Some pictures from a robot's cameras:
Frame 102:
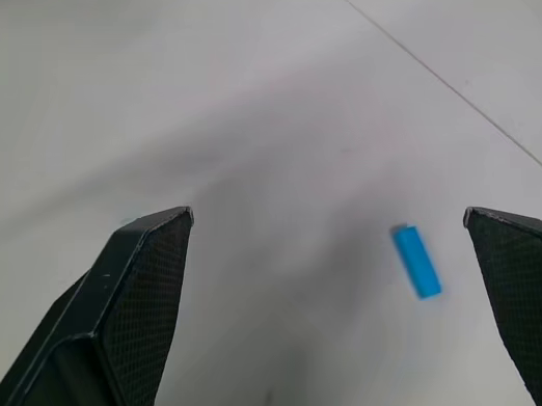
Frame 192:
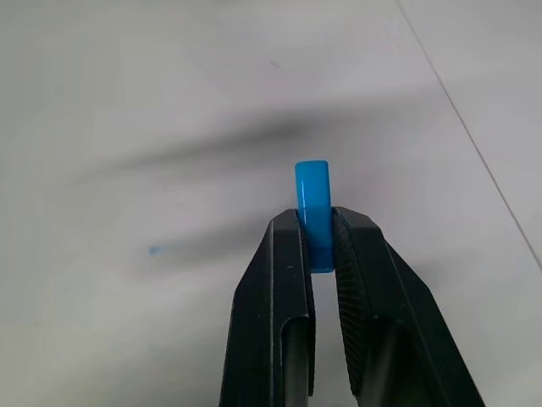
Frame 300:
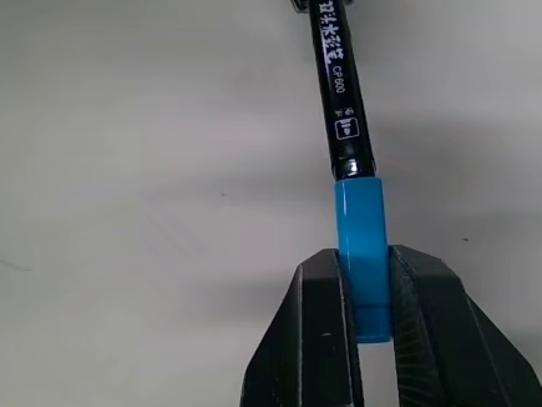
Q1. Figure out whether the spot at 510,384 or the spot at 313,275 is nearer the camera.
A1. That would be the spot at 510,384.

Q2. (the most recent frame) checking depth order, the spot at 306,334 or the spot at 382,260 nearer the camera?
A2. That's the spot at 306,334.

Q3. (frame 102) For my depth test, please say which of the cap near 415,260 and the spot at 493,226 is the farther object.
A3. The more distant is the cap near 415,260.

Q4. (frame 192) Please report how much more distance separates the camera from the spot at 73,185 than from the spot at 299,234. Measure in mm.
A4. 62 millimeters, approximately.

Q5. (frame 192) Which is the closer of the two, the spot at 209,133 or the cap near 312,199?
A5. The cap near 312,199 is closer to the camera.

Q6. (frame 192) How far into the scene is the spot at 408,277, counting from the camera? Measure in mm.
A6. Around 67 millimeters.

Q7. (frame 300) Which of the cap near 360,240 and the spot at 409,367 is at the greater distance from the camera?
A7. It would be the cap near 360,240.

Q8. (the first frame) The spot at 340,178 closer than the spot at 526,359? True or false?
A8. False.

